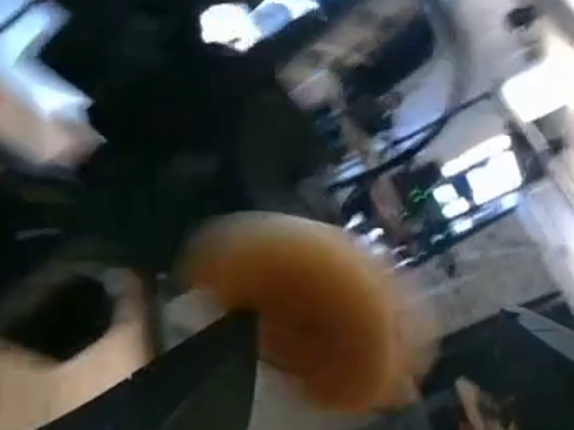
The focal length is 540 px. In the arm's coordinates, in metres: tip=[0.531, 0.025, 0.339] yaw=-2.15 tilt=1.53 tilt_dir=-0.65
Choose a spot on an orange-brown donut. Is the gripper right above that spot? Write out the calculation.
Orange-brown donut: pixel (306, 323)
Where the gripper would land: (315, 378)
Offset right in the image ~ -0.010 m
Offset up in the image ~ 0.006 m
Image right, in the arm's axes = (cos(yaw), sin(yaw)) = (cos(-2.15), sin(-2.15)) = (-0.547, -0.837)
Image up, in the arm's axes = (-sin(yaw), cos(yaw)) = (0.837, -0.547)
Move = offset right * image right + offset up * image up = -0.010 * (-0.547, -0.837) + 0.006 * (0.837, -0.547) = (0.010, 0.005) m
New position = tip + move = (0.531, 0.025) + (0.010, 0.005) = (0.541, 0.030) m
Length of the move = sqrt(0.010**2 + 0.005**2) = 0.011 m
Lined up (within 0.02 m)? 0.011 < 0.02, so yes
